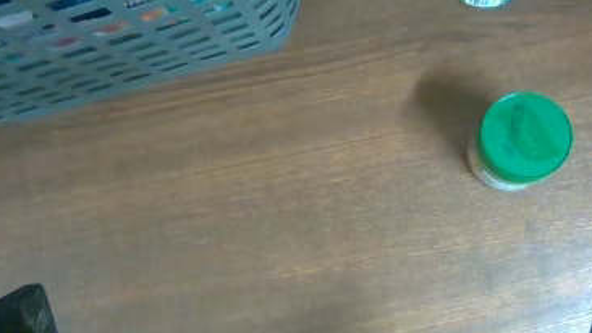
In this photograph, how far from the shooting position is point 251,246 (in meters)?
0.487

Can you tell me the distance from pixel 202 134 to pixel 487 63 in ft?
0.908

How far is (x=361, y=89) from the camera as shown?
0.488 metres

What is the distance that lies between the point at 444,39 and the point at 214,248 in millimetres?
288

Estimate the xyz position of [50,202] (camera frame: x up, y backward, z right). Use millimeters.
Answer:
(-34, -530, -239)

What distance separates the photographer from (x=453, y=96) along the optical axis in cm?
47.1

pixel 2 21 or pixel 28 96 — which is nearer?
pixel 2 21

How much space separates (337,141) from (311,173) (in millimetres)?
38

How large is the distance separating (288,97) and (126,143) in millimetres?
166

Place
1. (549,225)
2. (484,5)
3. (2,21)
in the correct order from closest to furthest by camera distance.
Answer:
(2,21)
(549,225)
(484,5)

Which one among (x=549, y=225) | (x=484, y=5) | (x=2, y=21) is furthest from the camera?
(x=484, y=5)

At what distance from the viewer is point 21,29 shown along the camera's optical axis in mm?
325

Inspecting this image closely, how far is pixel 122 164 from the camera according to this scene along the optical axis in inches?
20.57

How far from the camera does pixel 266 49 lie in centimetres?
48.6

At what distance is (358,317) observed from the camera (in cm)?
46.0

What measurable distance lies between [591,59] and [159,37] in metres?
0.374

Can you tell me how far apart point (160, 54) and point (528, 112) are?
28.8cm

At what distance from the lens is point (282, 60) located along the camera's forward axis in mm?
507

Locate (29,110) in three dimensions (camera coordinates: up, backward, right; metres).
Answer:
(0.054, -0.506, -0.251)

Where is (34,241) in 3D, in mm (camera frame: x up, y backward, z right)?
(-71, -528, -251)

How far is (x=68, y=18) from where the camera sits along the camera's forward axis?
0.323m

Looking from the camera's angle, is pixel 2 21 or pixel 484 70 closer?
pixel 2 21

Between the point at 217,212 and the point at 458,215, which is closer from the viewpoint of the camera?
the point at 458,215
